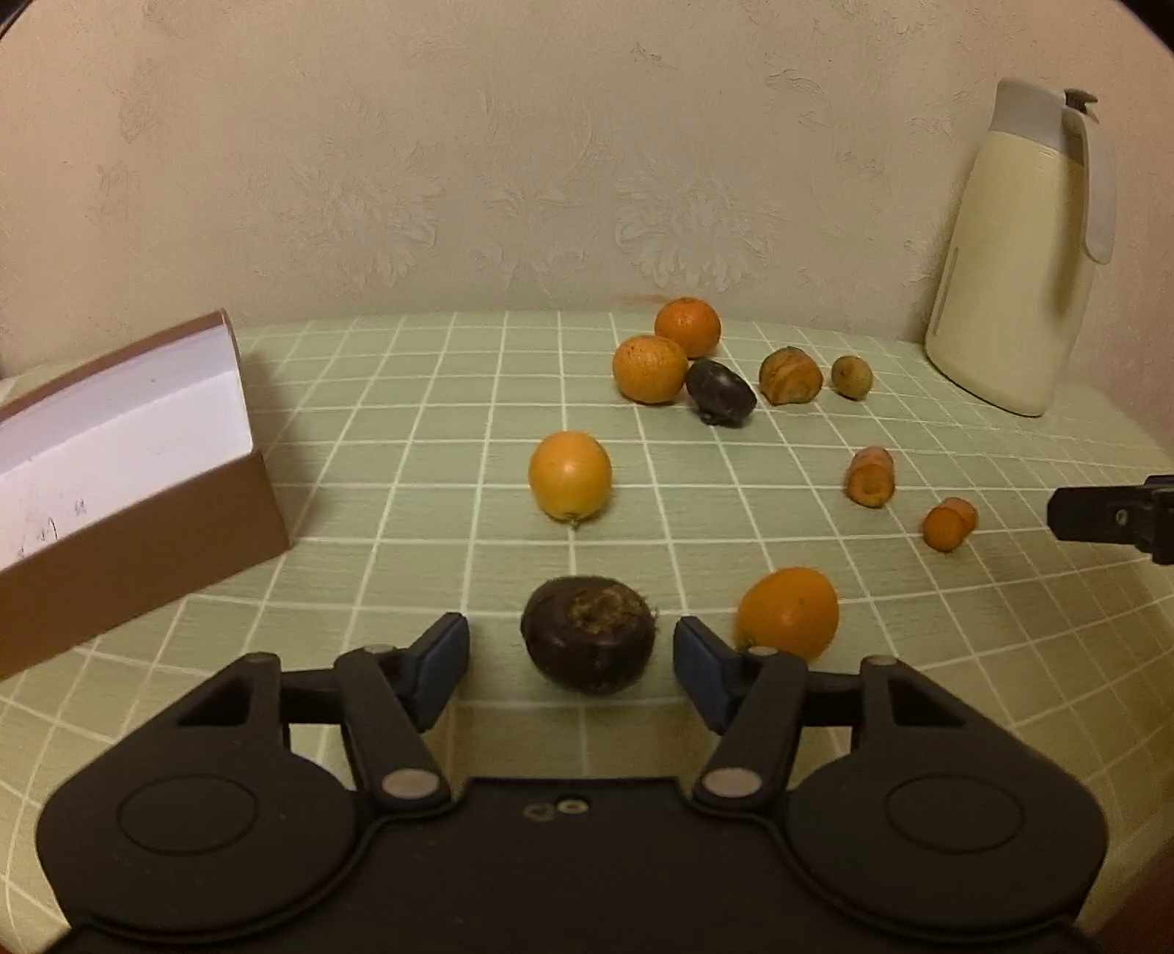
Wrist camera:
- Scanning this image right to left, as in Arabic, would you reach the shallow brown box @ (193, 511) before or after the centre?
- After
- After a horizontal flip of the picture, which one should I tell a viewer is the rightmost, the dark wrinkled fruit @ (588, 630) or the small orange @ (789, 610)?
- The dark wrinkled fruit
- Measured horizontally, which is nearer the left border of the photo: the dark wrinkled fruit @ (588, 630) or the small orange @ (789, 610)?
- The dark wrinkled fruit
